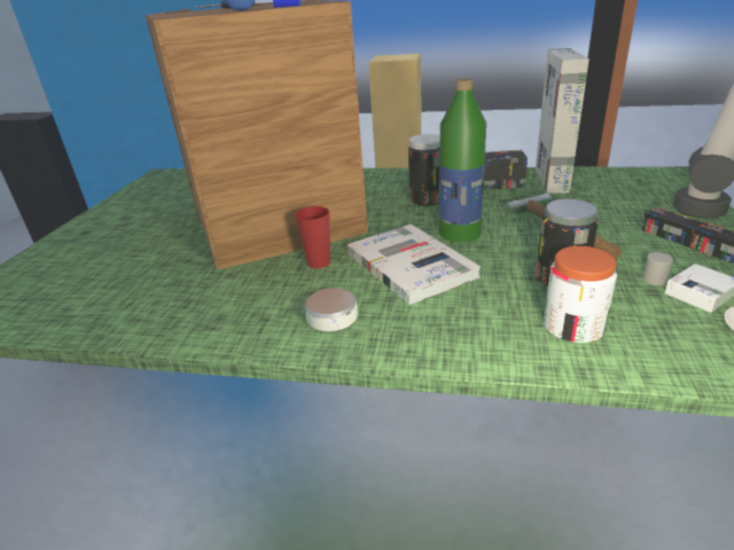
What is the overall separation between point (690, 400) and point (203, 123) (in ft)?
2.786

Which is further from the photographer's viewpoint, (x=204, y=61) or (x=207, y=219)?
(x=207, y=219)

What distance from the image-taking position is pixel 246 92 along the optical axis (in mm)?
885

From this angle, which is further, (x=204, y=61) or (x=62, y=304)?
(x=62, y=304)

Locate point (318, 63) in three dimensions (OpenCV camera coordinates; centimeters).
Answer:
(-8.8, -38.0, 91.1)

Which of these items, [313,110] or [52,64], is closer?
[313,110]

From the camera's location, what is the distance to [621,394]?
2.168ft

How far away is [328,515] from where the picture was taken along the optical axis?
1.386m

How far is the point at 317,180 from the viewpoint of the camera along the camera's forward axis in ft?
3.319

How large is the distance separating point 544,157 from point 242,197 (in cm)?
75.7

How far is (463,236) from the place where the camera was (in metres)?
1.039

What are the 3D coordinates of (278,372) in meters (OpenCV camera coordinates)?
(-0.133, 0.146, 0.757)

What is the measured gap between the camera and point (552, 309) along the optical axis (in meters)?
0.747

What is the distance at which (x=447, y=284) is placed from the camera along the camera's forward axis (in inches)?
35.13

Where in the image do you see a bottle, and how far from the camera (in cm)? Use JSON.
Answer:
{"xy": [461, 166], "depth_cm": 96.4}

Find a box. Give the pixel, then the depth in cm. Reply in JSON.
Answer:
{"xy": [560, 118], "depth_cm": 114.1}

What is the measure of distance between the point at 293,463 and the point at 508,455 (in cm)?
65.0

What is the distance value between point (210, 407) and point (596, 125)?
5.855 feet

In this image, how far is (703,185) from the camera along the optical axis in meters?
1.039

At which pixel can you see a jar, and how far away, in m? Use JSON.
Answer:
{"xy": [564, 232], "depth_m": 0.811}
